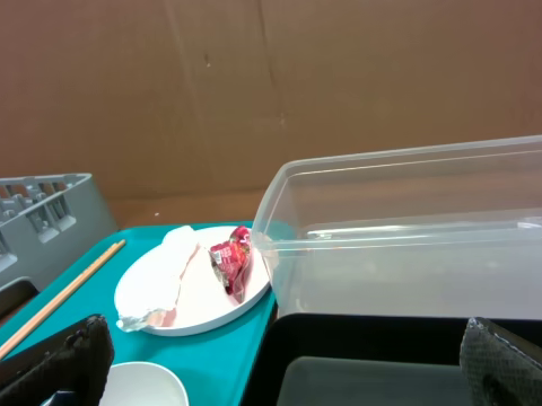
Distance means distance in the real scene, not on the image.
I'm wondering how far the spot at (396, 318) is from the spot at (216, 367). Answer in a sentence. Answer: It comes to 0.160 m.
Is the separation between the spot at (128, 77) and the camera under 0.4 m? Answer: No
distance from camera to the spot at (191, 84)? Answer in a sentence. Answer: It's about 0.613 m away.
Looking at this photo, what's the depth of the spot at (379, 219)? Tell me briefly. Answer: Looks like 0.460 m.
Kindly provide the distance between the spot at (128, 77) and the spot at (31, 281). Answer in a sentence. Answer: It's about 0.360 m.
